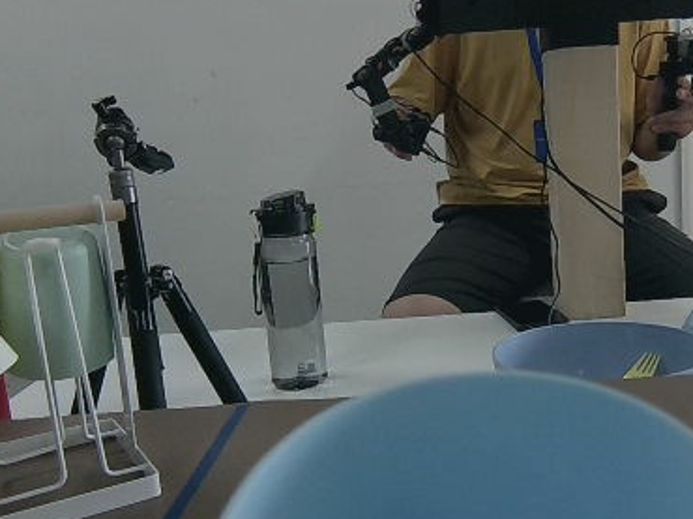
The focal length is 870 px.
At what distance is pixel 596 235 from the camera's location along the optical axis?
1231mm

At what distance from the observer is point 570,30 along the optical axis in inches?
47.10

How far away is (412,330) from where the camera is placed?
4.198 ft

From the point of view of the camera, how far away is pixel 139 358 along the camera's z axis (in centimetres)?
81.7

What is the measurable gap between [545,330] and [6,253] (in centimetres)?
51.0

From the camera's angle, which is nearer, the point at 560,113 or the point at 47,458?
the point at 47,458

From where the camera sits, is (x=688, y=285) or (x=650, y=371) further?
(x=688, y=285)

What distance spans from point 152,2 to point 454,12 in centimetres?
148.8

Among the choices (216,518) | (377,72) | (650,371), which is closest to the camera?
(216,518)

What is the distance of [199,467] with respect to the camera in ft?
1.89

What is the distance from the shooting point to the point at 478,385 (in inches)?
7.86

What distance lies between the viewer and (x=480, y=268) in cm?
149.1

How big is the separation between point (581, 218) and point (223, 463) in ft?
2.62

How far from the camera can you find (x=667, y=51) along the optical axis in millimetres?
1381

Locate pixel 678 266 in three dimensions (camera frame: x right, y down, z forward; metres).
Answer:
(0.564, 0.013, 1.438)

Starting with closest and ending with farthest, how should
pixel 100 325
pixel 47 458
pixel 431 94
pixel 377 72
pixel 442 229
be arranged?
pixel 100 325, pixel 47 458, pixel 377 72, pixel 442 229, pixel 431 94

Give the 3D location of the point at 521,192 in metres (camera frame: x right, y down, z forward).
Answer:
(0.338, -0.130, 1.659)

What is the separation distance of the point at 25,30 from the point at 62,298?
2.19m

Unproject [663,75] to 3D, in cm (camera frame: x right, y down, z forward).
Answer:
(51.8, -30.1, 138.5)

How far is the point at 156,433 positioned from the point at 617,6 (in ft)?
2.89

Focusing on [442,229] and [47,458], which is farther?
[442,229]

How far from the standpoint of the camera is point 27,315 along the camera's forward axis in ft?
1.77

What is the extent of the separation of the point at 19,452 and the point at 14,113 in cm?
213.0
